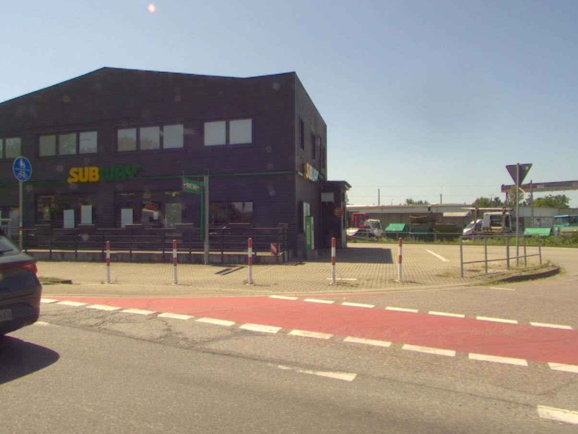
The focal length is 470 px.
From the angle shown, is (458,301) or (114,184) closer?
(458,301)

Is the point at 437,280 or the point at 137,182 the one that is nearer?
the point at 437,280

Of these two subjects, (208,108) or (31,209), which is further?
(31,209)

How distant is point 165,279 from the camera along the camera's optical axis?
12.3 meters

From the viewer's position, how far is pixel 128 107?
21047 mm

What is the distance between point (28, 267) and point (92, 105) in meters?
18.9

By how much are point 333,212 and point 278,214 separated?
25.6 feet

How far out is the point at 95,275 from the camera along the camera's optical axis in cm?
1361

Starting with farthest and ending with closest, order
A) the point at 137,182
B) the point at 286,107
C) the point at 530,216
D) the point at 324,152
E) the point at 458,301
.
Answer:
1. the point at 530,216
2. the point at 324,152
3. the point at 137,182
4. the point at 286,107
5. the point at 458,301

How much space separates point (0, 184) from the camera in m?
22.5

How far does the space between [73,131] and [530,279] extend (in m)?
19.5

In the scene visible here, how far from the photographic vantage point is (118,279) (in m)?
12.4

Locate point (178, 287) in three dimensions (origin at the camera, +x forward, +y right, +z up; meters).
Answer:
(10.46, -2.49, -1.52)

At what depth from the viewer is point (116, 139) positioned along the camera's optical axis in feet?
69.7

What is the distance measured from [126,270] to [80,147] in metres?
9.58

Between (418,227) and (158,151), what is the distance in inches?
1262

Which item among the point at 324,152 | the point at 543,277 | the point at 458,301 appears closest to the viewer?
the point at 458,301

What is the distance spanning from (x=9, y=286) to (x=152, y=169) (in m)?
16.9

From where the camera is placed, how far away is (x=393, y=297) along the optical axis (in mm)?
9589

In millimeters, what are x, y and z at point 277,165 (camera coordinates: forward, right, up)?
(19568, -490, 2055)

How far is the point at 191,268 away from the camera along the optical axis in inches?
596

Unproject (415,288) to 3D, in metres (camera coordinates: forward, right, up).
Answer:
(11.14, 2.81, -1.53)

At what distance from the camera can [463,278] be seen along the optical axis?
1286cm
